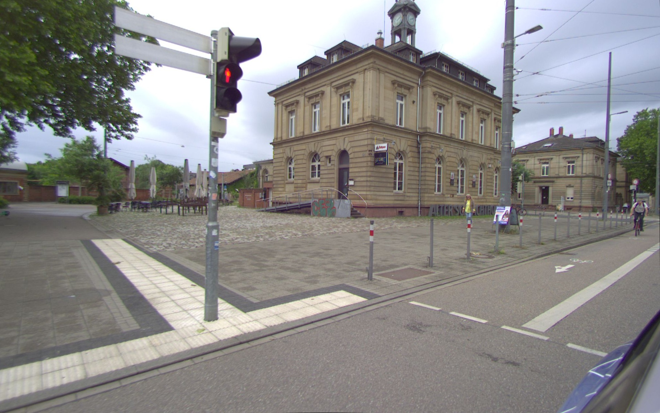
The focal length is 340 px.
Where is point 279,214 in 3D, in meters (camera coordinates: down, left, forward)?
(0.84, 3.42, 25.56)

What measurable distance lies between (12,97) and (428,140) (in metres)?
22.4

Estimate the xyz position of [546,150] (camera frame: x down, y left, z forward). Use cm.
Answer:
(-831, -3642, 5633)

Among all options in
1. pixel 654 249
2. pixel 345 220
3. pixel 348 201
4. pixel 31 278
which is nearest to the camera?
pixel 31 278

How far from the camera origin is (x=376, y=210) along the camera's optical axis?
21.9 m

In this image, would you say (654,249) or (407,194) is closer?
(654,249)

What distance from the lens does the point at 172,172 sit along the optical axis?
174 feet

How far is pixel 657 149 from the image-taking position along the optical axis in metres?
51.8

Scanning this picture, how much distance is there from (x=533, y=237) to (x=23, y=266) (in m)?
16.0

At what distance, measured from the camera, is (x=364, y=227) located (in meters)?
15.9

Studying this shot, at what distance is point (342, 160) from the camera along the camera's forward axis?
2450cm

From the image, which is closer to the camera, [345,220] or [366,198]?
[345,220]

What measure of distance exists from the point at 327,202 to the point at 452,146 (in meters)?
11.5

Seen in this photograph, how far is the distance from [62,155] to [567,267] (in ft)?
163

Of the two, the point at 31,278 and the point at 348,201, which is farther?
the point at 348,201

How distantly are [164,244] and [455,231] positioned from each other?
38.7ft

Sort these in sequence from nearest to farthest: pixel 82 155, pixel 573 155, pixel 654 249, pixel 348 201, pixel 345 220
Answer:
pixel 654 249 < pixel 345 220 < pixel 348 201 < pixel 82 155 < pixel 573 155

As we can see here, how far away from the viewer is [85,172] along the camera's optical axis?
133ft

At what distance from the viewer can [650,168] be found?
53849 mm

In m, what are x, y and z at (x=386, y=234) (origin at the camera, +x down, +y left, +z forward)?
(1.22, -2.38, 13.39)

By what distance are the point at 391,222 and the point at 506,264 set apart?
10077 mm

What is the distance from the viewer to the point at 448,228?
54.0 feet

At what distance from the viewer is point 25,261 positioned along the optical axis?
772 centimetres
